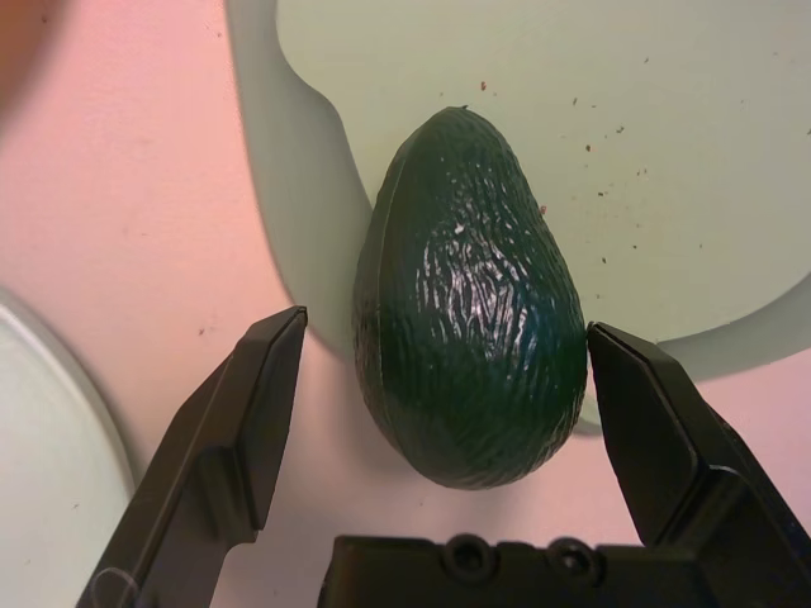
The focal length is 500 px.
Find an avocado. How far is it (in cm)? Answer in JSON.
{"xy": [469, 326], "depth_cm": 10.4}
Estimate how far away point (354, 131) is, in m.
0.15
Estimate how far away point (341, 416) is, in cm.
17.2
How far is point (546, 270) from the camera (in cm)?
10.8
